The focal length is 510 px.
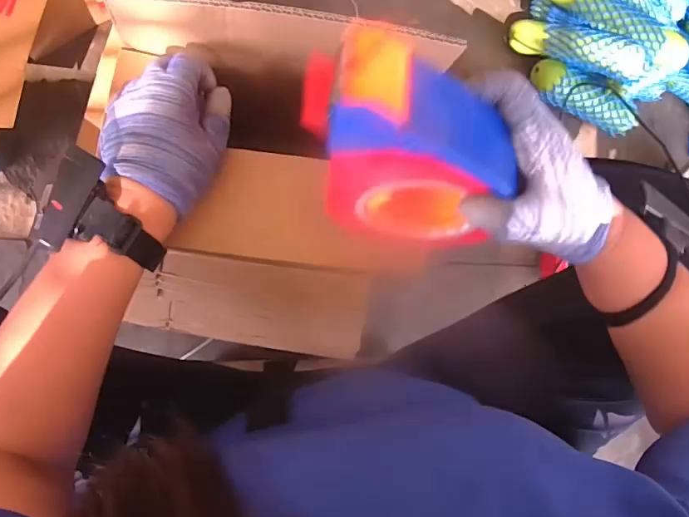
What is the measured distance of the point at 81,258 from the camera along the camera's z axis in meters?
0.308

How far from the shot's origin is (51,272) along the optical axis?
306mm

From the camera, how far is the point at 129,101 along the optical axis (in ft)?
1.131

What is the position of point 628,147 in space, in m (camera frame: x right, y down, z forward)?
(0.548, -0.205, 0.858)

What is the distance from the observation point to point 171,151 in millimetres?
338

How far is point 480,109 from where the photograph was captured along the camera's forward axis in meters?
0.294

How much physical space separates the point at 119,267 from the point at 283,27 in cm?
20.5

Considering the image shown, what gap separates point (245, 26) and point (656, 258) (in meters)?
0.351

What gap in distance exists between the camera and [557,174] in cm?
29.3

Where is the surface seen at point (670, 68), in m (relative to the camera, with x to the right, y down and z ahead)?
(0.600, -0.338, 0.749)

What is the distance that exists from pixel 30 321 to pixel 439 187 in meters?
0.280

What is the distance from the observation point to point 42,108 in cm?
68.3

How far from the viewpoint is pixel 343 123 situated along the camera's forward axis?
9.55 inches

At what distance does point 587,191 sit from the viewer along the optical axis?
0.300 m

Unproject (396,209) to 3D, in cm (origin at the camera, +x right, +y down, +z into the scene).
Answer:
(3.2, -3.0, 31.6)
